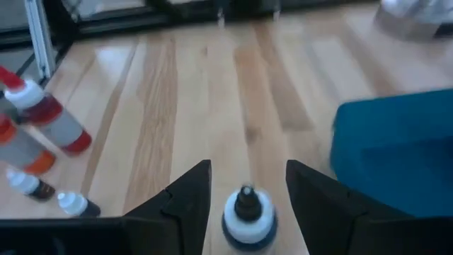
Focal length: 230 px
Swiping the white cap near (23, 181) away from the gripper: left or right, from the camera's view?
left
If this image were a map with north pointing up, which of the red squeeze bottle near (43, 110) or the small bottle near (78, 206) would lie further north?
the red squeeze bottle
